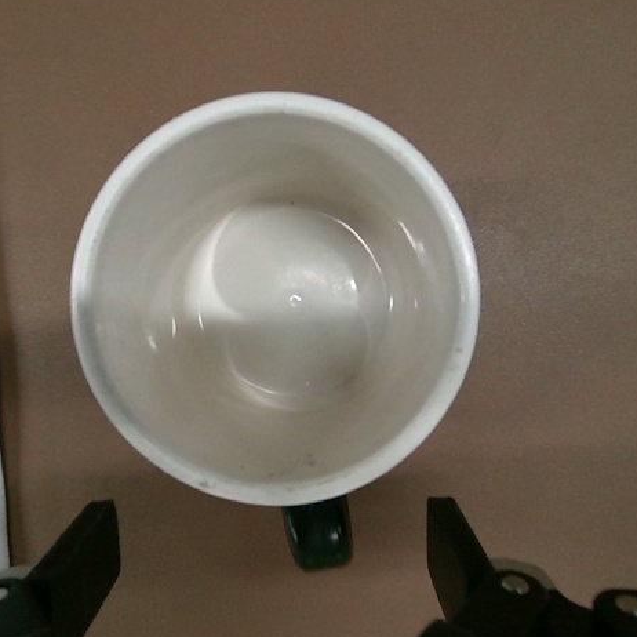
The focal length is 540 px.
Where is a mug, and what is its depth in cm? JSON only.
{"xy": [275, 279], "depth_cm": 20.5}
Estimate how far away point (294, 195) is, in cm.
19.9
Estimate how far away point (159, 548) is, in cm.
21.3
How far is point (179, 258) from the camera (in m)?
0.19
